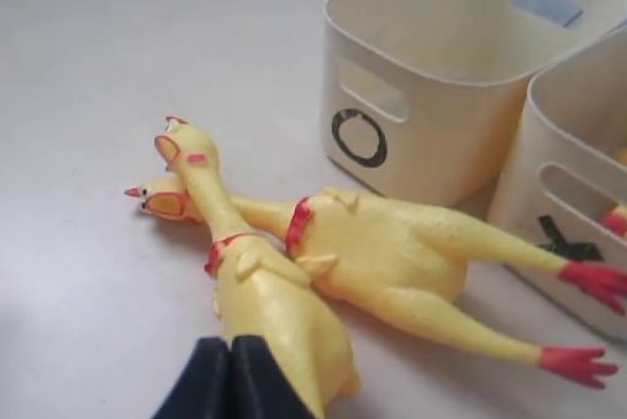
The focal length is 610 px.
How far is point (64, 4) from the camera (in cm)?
83.8
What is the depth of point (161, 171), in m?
0.59
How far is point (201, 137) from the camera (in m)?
0.51
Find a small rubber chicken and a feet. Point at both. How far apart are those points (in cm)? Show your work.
Small rubber chicken: at (389, 256), depth ≈ 42.5 cm
Feet: at (573, 363), depth ≈ 36.6 cm
Gap in the image plane ≈ 11.1 cm
Depth gap = 42.5 − 36.6 = 5.9 cm
Distance = √(gap in the image plane² + depth gap²) = √(11.1² + 5.9²) = 12.6 cm
